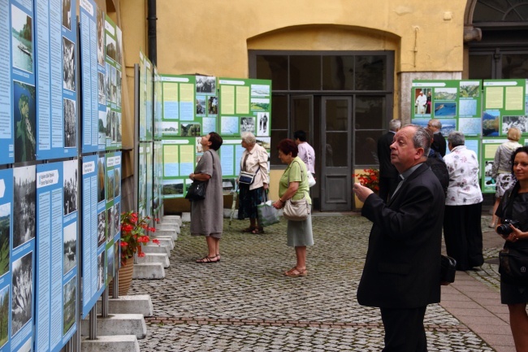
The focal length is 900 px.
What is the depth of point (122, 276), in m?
8.211
